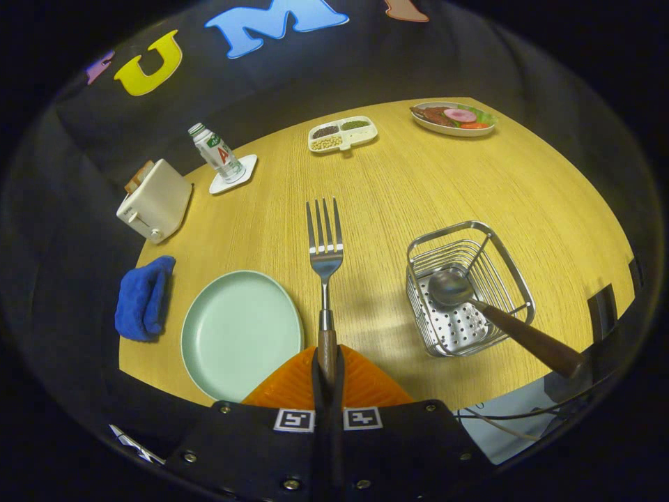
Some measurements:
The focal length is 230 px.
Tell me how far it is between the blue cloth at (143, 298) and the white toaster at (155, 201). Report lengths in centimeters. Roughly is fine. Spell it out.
twenty-nine centimetres
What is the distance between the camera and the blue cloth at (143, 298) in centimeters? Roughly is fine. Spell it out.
thirty centimetres
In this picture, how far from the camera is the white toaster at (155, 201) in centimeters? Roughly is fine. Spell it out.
forty-two centimetres
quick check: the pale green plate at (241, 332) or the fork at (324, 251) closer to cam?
the fork
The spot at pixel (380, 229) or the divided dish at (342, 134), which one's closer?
the spot at pixel (380, 229)
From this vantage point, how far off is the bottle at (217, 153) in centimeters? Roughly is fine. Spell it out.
forty-six centimetres
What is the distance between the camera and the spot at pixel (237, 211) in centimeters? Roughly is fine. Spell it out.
forty-five centimetres
